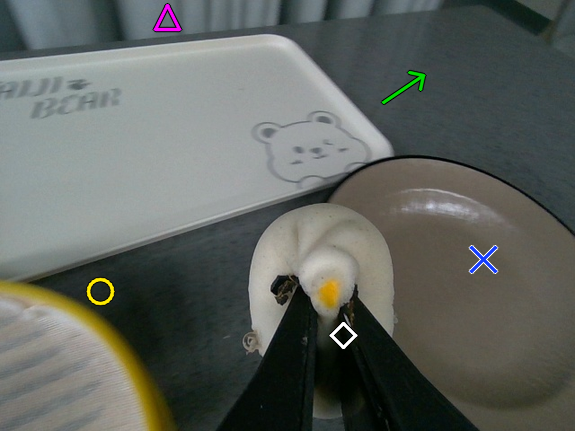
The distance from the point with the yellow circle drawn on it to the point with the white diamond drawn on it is 21 centimeters.
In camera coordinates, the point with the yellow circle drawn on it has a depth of 24 centimeters.
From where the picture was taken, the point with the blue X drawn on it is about 28 centimeters away.
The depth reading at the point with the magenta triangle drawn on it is 44 centimeters.
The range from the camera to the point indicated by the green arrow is 50 centimeters.
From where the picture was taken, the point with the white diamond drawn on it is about 8 centimeters away.
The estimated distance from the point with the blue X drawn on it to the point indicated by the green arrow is 32 centimeters.
